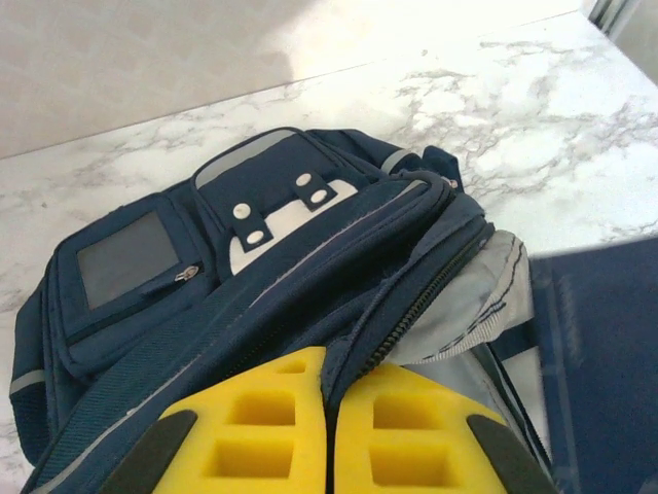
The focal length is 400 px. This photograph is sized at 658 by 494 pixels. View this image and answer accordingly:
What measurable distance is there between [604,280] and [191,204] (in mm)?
324

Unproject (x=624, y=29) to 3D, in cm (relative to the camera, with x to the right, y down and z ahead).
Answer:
(43.8, -31.8, 58.9)

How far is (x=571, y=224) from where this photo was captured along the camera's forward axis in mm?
427

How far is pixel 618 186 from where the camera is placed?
446mm

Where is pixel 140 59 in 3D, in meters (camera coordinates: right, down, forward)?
(-0.210, -0.209, 0.448)

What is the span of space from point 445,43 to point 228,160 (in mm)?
377

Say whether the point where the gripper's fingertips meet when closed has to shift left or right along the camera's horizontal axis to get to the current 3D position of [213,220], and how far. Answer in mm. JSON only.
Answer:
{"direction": "left", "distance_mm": 104}

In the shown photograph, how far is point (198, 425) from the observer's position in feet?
0.198

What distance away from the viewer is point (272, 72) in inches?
20.48

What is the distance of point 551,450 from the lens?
0.203 meters

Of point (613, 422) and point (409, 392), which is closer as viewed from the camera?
point (409, 392)

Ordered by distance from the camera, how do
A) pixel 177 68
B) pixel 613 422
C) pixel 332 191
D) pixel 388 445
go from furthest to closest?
pixel 177 68
pixel 332 191
pixel 613 422
pixel 388 445

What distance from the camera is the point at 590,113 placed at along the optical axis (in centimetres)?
49.8

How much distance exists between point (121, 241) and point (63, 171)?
0.671ft

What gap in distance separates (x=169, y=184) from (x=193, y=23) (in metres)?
0.179

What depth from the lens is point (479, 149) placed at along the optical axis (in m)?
0.478

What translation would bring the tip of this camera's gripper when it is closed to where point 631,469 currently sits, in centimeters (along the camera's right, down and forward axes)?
(13.9, 7.4, 8.9)

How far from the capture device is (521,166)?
1.523 feet

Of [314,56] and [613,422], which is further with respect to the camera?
[314,56]

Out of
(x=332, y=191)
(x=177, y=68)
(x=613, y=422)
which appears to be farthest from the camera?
(x=177, y=68)

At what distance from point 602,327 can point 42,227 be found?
1.733ft

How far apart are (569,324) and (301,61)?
1.466 feet

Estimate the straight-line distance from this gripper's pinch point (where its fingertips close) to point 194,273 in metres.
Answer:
0.271

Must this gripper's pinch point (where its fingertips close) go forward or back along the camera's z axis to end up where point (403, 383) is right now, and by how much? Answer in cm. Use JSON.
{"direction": "back", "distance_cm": 2.2}

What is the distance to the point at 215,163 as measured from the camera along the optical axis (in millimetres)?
392

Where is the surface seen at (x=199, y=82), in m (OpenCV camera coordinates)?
(-0.159, -0.203, 0.500)

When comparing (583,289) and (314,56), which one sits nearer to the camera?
(583,289)
